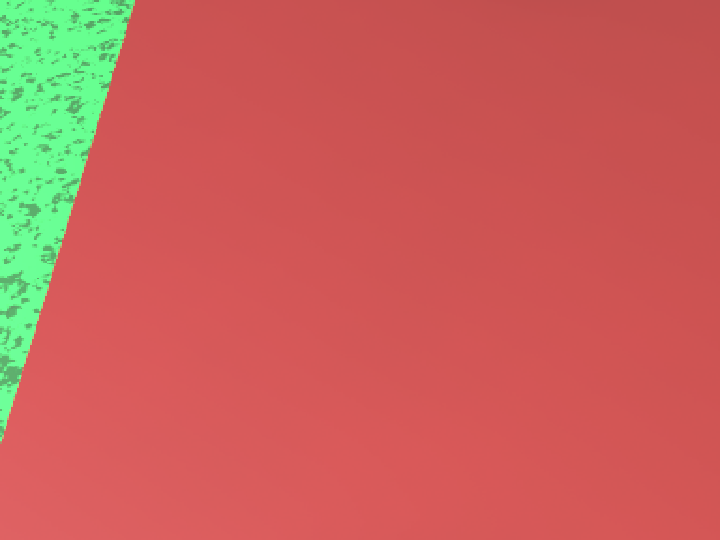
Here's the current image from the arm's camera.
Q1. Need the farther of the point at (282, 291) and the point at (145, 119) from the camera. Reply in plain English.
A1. It's the point at (145, 119).

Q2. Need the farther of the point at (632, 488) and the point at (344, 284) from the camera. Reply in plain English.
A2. It's the point at (344, 284).

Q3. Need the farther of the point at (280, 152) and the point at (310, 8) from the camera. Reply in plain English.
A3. It's the point at (310, 8).

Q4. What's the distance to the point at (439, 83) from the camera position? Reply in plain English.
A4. The camera is 374 millimetres from the point at (439, 83).

